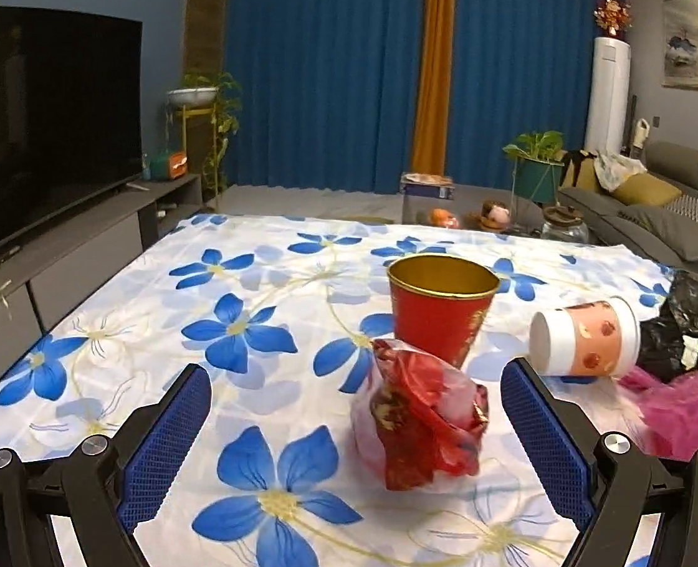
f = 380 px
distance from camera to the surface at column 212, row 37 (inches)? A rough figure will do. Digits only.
100
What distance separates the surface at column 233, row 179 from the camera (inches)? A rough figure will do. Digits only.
128
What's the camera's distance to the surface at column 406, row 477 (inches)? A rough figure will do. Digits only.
7
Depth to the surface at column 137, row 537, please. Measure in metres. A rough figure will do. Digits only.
0.15
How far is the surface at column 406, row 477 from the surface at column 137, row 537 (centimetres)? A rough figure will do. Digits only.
15
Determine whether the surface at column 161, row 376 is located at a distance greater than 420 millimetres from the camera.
No
